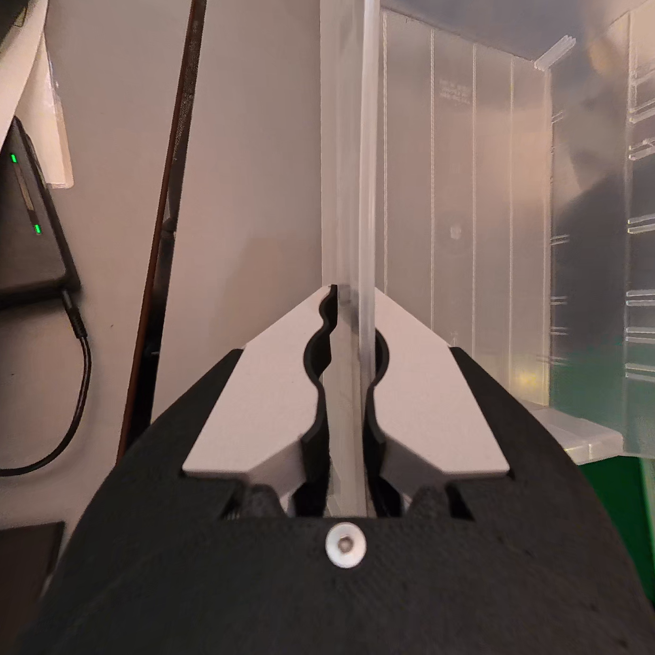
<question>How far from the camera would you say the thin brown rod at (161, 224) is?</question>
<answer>It's about 26.4 cm away.</answer>
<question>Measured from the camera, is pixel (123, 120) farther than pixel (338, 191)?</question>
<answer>yes</answer>
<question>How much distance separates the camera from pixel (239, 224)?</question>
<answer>The camera is 28.9 cm from pixel (239, 224).</answer>
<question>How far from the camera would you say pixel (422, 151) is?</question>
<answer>19.9 cm from the camera.</answer>
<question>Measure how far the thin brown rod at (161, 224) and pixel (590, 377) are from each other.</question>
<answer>I'd say 33.8 cm.</answer>
